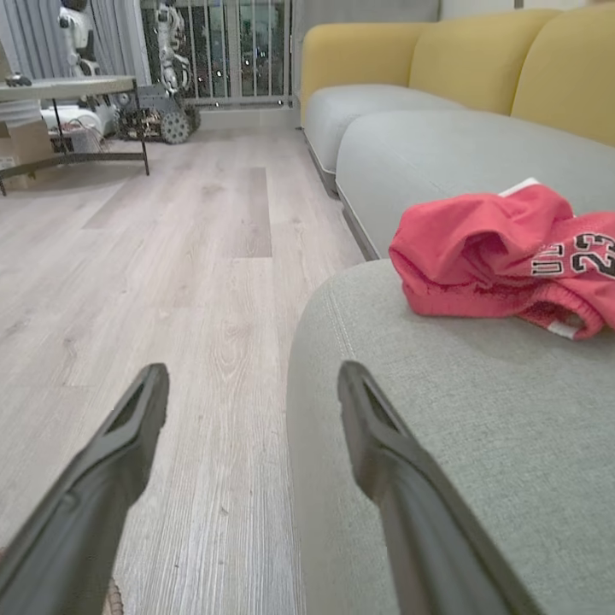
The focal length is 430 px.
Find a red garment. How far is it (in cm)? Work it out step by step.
Position in the image: (499, 257)
Opposite edges: (525, 319), (546, 187)
Apparent span = sqrt((546 - 525)**2 + (319 - 187)**2) = 134 px
Actual span ~ 10.7 cm
Depth = focal length * actual span / apparent span = 430 * 10.7 / 134 = 34.3 cm
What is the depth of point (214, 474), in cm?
68.7
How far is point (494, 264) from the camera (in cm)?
32.4
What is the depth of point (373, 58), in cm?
262.8
